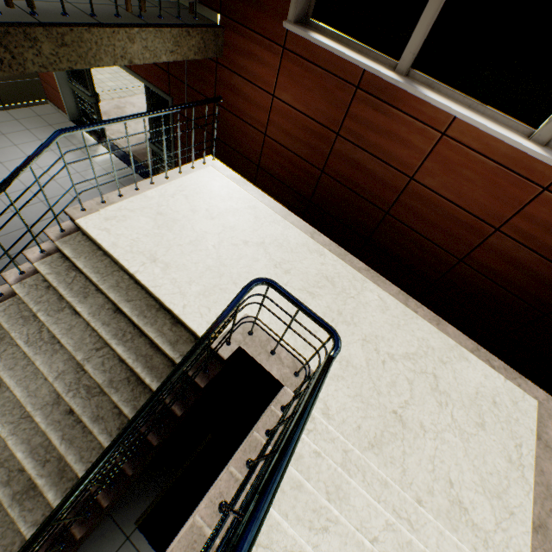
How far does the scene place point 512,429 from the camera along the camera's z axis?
3.04m

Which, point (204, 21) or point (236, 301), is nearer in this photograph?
point (236, 301)

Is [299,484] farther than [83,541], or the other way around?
[83,541]

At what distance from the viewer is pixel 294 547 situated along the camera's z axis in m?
1.51

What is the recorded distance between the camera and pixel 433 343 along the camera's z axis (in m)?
3.49

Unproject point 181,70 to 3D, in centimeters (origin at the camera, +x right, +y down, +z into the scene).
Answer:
(-143, -311, 417)

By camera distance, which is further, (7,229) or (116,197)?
(7,229)

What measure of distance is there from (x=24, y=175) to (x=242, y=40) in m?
5.49

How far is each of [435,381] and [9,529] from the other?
4593 millimetres

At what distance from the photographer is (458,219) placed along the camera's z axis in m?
3.00

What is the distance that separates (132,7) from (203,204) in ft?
7.25

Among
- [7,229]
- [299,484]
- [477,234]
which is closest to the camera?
[299,484]

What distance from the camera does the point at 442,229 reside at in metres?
3.15

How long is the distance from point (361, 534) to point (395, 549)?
0.25 meters

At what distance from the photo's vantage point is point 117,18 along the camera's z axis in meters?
2.72

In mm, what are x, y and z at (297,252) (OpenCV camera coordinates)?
(297, -333, 3873)

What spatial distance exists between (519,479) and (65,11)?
6086mm

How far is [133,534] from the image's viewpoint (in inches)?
121

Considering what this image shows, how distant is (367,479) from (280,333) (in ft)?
4.84

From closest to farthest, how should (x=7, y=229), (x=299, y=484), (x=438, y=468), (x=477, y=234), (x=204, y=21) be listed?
(x=299, y=484)
(x=438, y=468)
(x=477, y=234)
(x=204, y=21)
(x=7, y=229)

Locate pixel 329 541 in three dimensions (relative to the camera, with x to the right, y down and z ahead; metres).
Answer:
(0.33, 1.63, 1.70)

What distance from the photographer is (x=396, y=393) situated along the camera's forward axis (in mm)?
2957

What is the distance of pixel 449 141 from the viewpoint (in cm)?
268
